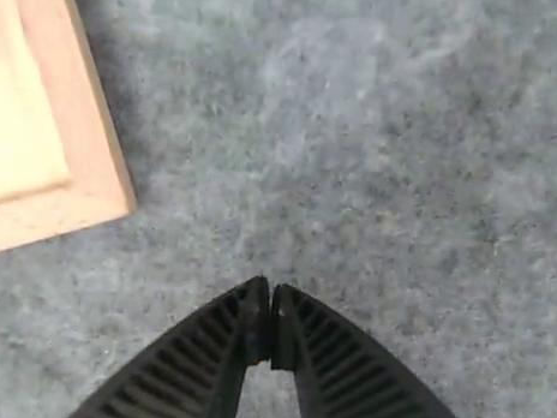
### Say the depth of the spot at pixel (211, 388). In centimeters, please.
9.4 cm.

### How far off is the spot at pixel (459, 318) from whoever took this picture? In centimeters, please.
14.4 cm.

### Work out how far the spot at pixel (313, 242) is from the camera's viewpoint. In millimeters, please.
139 mm.

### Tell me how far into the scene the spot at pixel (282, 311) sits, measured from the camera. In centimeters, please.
11.7 cm.

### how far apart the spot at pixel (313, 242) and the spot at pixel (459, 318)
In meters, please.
0.045 m.

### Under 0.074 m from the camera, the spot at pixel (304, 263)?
No.

